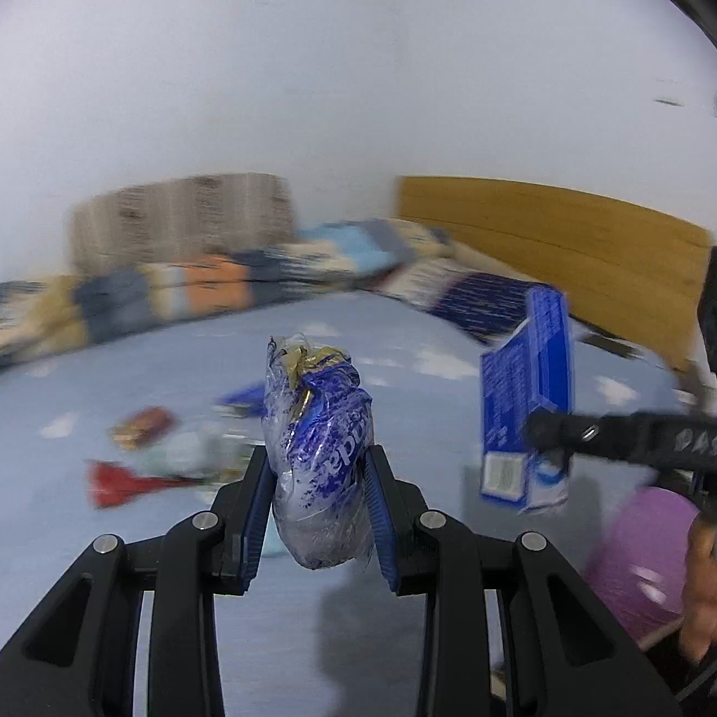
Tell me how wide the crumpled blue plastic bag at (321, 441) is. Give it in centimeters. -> About 3 centimeters, judging by the image.
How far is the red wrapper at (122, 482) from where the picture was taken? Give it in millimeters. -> Roughly 348 millimeters from the viewpoint.
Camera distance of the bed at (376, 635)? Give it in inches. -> Close to 9 inches.
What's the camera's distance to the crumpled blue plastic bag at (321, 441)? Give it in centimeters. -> About 10 centimeters.
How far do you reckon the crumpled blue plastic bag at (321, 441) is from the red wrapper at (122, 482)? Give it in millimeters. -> Straight line: 362 millimeters.
